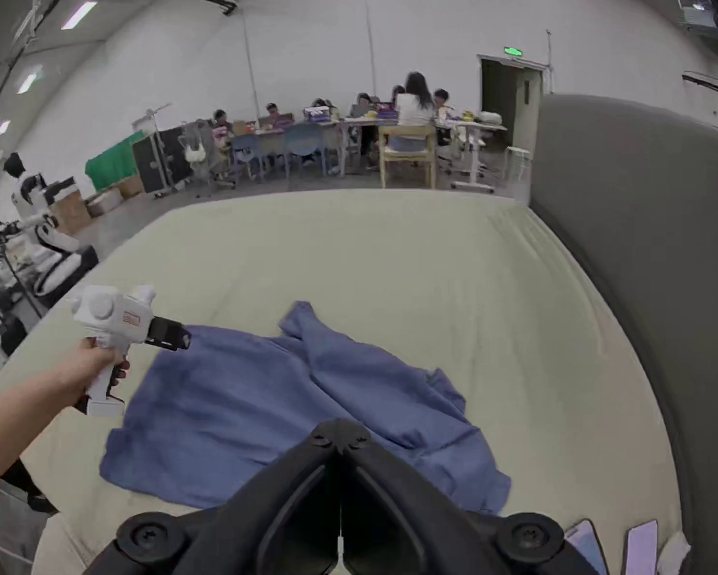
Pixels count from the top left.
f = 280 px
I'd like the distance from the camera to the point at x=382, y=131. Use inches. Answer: 96.9
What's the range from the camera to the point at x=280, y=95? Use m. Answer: 4.852
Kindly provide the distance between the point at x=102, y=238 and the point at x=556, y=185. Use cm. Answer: 551.8
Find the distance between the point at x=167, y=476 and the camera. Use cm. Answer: 27.1
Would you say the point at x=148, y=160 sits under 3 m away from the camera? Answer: no
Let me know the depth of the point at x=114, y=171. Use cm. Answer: 569.7
